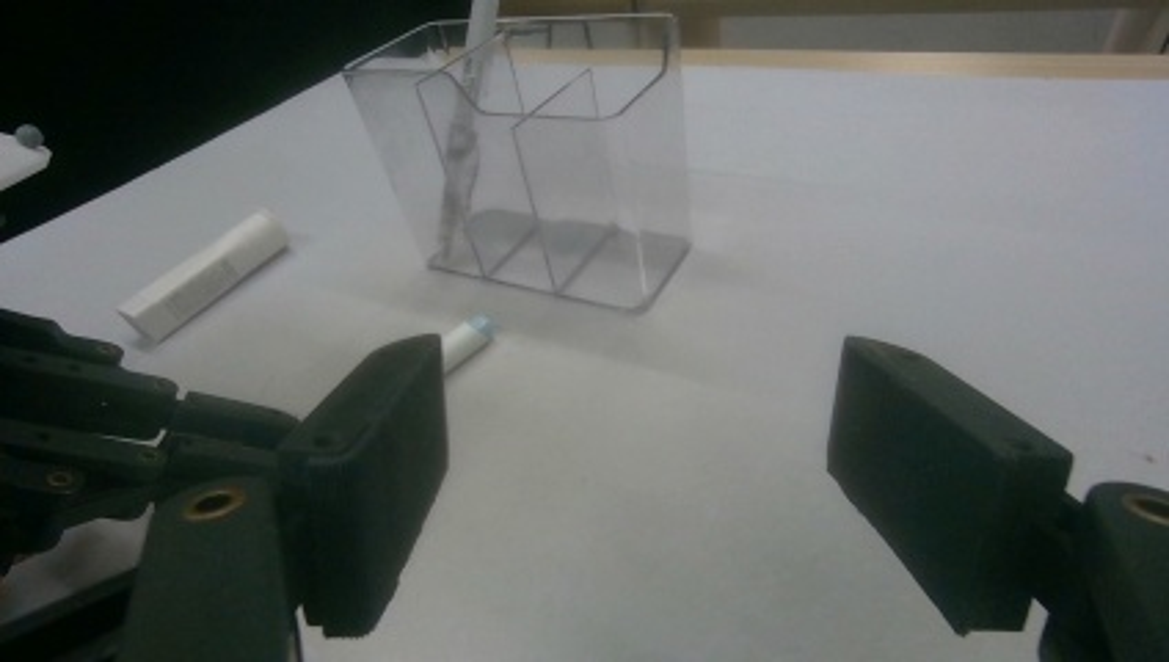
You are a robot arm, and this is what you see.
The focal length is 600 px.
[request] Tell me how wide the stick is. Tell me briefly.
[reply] 23 mm wide.
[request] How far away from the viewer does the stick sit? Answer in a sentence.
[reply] I'd say 315 mm.
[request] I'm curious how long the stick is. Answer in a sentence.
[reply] That's around 89 mm.
